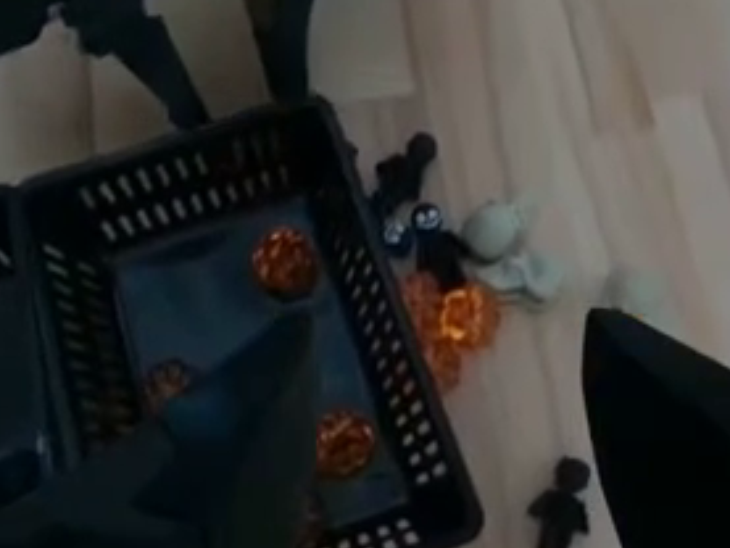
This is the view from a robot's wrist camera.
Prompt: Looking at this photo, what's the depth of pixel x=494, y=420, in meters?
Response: 0.322

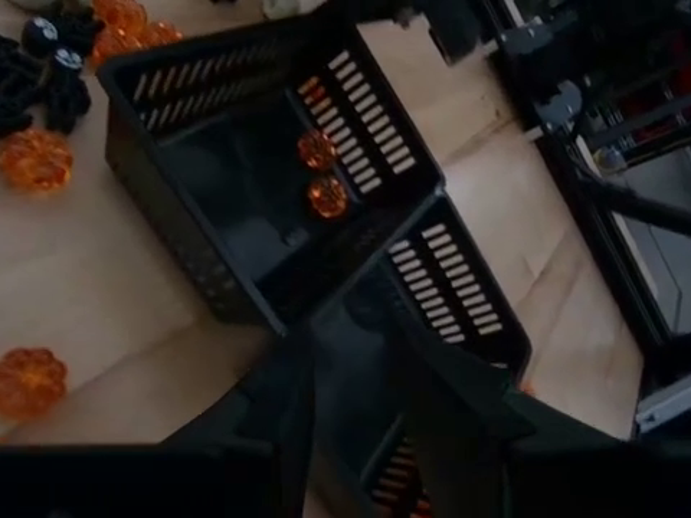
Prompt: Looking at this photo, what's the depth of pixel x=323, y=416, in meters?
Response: 0.229

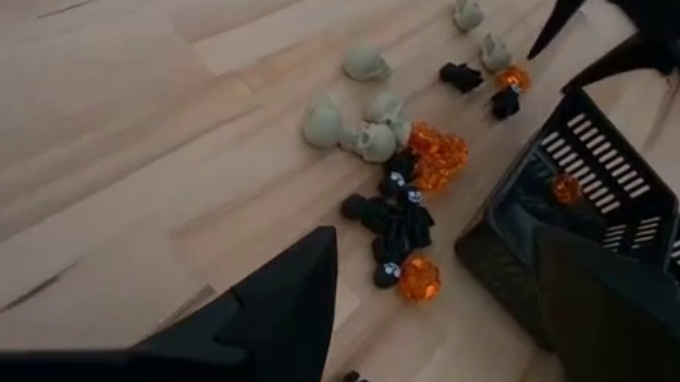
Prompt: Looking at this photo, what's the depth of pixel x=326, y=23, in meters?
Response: 0.320

